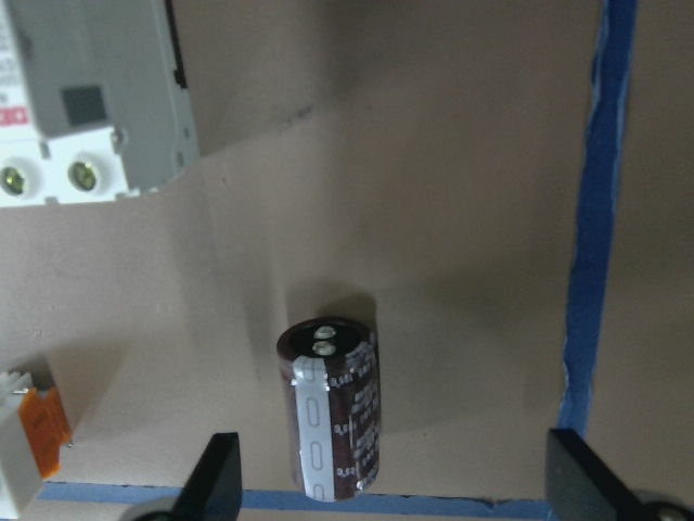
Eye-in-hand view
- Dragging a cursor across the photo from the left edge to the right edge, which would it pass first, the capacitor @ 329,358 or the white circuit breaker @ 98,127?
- The white circuit breaker.
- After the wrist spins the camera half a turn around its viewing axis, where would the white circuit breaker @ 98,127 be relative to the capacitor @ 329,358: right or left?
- Right.
